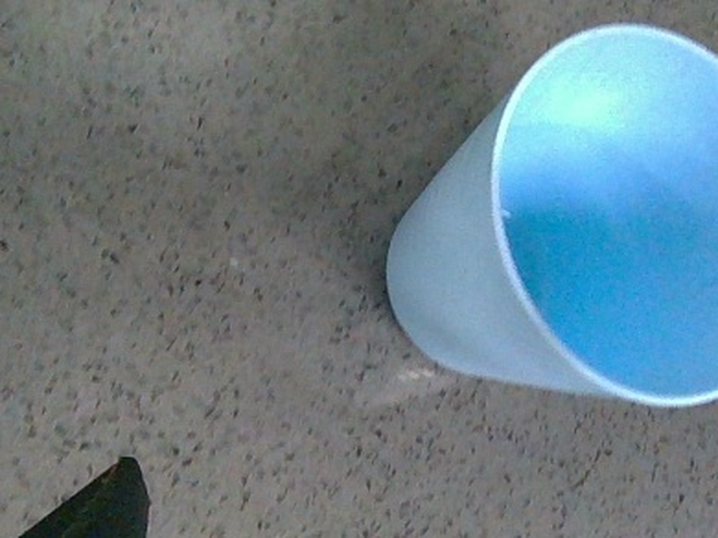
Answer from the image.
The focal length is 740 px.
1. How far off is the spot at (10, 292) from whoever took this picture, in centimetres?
18.5 centimetres
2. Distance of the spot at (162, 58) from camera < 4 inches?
No
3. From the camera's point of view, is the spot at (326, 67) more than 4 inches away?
Yes
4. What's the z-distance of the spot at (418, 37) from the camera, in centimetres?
24.4 centimetres
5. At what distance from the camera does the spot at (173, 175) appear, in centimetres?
20.6 centimetres
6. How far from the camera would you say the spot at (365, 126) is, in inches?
9.1 inches
